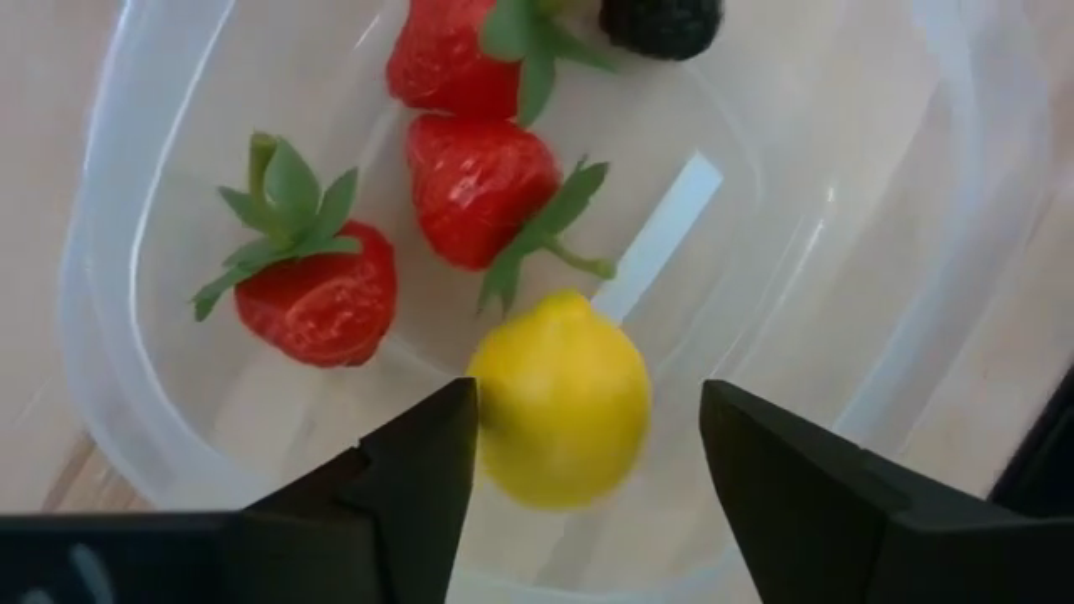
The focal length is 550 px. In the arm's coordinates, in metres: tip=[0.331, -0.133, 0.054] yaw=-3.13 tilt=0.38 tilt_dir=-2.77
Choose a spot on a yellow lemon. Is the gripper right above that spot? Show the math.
Yellow lemon: pixel (559, 400)
Spot straight below the gripper: (592, 402)
Error right in the picture ≈ -0.007 m
Error up in the picture ≈ 0.001 m
Picture right, in the arm's axes = (cos(yaw), sin(yaw)) = (cos(-3.13), sin(-3.13)) = (-1.000, -0.012)
Picture up, in the arm's axes = (-sin(yaw), cos(yaw)) = (0.012, -1.000)
Move = error right × picture right + error up × picture up = -0.007 × (-1.000, -0.012) + 0.001 × (0.012, -1.000) = (0.007, -0.001) m
Target = tip + move = (0.331, -0.133) + (0.007, -0.001) = (0.338, -0.134) m
Length of the move = √(0.007² + (-0.001)²) = 0.007 m
Lined up (within 0.02 m)? 0.007 < 0.02, so yes
